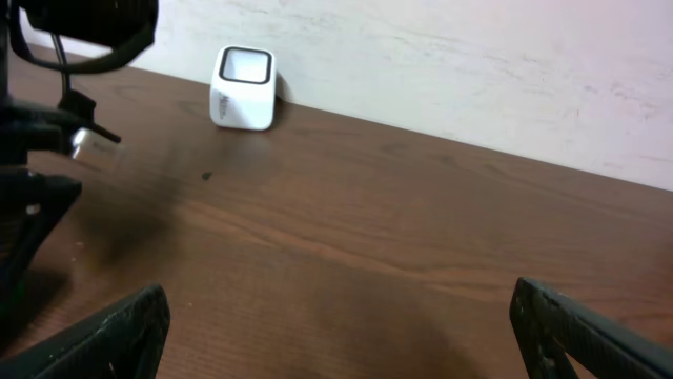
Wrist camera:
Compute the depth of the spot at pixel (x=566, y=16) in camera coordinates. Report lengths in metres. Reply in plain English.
The estimated depth of the spot at pixel (x=566, y=16) from the camera is 0.455 m.

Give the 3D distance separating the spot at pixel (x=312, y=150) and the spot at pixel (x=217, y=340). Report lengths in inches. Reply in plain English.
From the spot at pixel (x=312, y=150) to the spot at pixel (x=217, y=340) it is 11.6 in.

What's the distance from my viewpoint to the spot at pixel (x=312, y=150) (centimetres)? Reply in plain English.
The camera sees the spot at pixel (x=312, y=150) at a depth of 47.8 cm.

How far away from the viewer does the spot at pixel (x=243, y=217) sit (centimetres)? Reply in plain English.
The distance from the camera to the spot at pixel (x=243, y=217) is 34.3 cm.

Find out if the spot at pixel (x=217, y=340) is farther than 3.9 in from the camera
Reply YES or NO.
YES

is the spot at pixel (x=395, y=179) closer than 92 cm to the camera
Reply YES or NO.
YES

